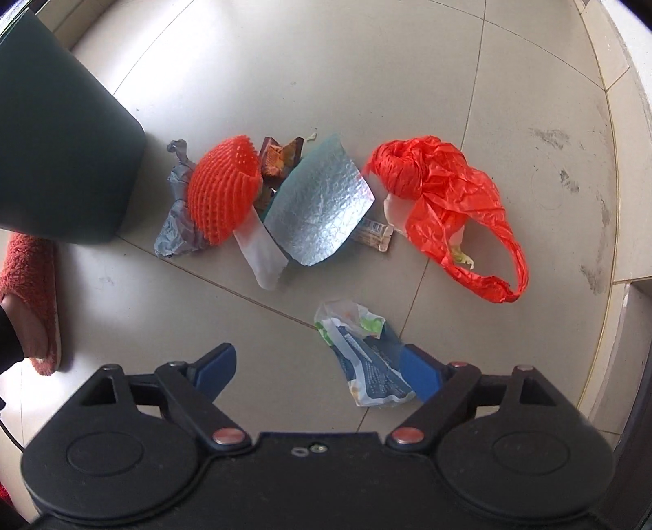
Q1. I'm trying to figure out if pixel x=182, y=509 or pixel x=164, y=348 is closer to the camera. Which?
A1. pixel x=182, y=509

Q2. Tell me the depth offset from pixel x=354, y=390 to pixel x=195, y=125.
A2. about 7.6 centimetres

Q3. Tell me how far it is between pixel x=572, y=206 and pixel x=176, y=60.
A3. about 62.0 centimetres

Q4. What is the distance between pixel x=182, y=509 and pixel x=164, y=348, measured point to point?
A4. about 31.8 centimetres

Q5. From the camera's point of view, is pixel x=176, y=60 or pixel x=572, y=206 farther away?
A5. pixel x=176, y=60

Q6. How far into the scene is pixel x=456, y=186, counting from the camera?
A6. about 24.4 centimetres

Q7. What is the true 3D distance from pixel x=195, y=125 to pixel x=456, y=186?
A7. about 32.1 centimetres

